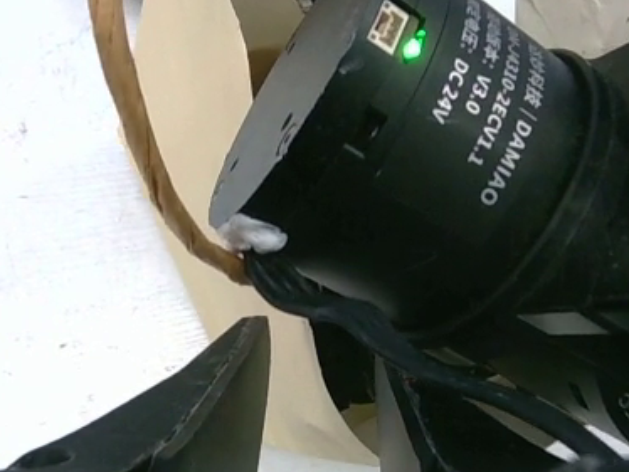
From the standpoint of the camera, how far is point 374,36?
0.308ft

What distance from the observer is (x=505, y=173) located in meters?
0.10

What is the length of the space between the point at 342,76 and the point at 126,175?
1.221 ft

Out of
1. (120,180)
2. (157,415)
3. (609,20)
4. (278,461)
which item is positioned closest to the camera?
(157,415)

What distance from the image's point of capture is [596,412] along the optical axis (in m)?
0.12

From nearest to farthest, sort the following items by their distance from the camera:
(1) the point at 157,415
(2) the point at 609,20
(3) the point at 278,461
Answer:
(1) the point at 157,415, (2) the point at 609,20, (3) the point at 278,461

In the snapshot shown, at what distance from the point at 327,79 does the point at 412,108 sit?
0.01m

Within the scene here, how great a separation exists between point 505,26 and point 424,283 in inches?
1.69

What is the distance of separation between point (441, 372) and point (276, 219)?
37 millimetres

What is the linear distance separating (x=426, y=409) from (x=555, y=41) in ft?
0.74

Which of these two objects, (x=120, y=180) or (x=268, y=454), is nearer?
(x=268, y=454)

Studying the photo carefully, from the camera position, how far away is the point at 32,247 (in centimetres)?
42.2

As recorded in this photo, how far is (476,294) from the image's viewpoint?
106 mm

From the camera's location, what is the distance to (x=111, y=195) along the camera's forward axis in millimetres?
437

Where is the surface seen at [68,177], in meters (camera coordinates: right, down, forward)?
(-0.160, -0.038, 0.437)

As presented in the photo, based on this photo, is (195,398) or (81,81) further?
(81,81)

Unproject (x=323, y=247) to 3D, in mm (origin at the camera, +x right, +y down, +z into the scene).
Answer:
(2, 2, 106)

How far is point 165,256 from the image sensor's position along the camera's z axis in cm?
43.0

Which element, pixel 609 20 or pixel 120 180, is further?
pixel 120 180

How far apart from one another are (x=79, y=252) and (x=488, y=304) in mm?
365

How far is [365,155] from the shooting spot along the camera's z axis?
94mm

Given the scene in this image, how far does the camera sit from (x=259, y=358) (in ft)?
0.43

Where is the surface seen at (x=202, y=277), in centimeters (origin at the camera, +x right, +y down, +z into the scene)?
(-7.0, 2.7, 41.8)
